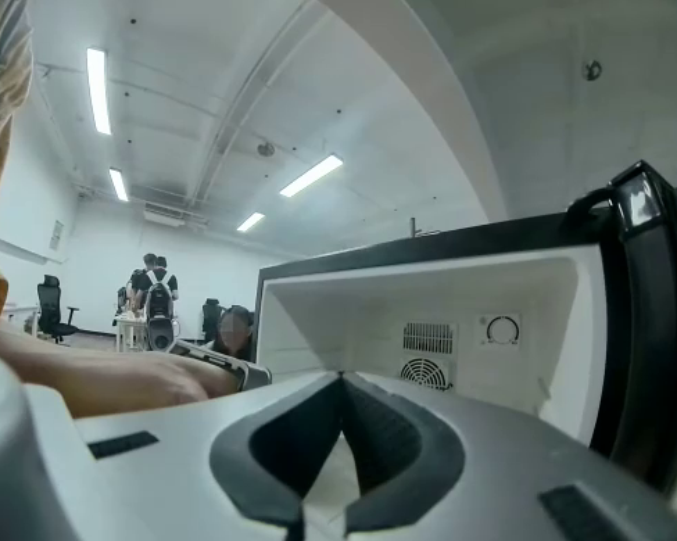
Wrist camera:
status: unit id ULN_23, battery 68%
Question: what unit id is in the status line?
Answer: The unit id is ULN_23.

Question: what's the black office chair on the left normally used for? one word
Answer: Sitting

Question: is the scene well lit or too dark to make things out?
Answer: It's well lit, and the main objects are easy to make out.

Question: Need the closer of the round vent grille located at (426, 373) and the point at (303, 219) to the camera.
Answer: the round vent grille located at (426, 373)

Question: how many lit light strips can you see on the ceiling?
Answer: There are four lit light strips on the ceiling.

